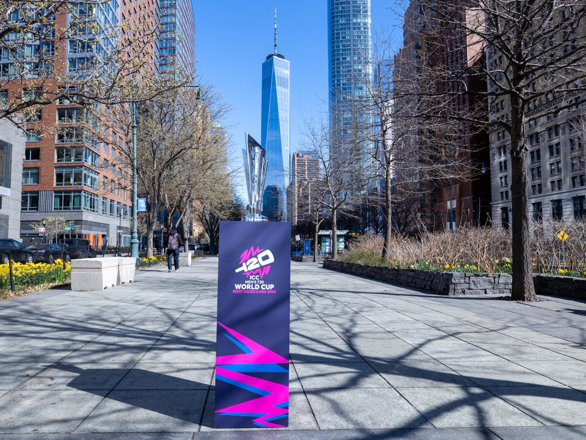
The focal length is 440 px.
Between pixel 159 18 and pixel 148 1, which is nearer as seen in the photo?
pixel 159 18

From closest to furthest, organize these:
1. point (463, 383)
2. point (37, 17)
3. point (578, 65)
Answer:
1. point (463, 383)
2. point (37, 17)
3. point (578, 65)

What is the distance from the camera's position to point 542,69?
11993mm

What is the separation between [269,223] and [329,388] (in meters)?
1.98

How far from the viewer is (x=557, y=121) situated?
206 feet

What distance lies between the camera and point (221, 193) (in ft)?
117

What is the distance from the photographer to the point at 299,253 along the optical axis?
6034 centimetres

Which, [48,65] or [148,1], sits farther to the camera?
[148,1]

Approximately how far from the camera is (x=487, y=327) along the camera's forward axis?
7779 mm

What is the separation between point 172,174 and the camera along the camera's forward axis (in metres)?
30.0

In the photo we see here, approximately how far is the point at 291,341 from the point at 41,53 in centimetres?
915

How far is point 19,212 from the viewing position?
3869 cm

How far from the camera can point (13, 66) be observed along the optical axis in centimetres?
1057

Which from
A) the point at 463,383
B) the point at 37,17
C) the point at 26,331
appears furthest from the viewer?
the point at 37,17

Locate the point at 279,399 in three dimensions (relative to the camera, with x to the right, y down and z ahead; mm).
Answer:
(-105, 1417, 3487)

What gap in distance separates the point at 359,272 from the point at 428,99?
9.60 metres

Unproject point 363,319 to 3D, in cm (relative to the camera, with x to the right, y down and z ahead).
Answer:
(136, 192, 858)

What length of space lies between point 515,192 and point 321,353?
8.13 meters

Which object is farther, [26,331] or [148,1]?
[148,1]

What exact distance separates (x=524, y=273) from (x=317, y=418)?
9.21m

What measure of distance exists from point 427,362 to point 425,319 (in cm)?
324

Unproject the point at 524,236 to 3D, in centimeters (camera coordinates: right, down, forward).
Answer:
(578, 42, 1114)

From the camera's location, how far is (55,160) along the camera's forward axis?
5381cm
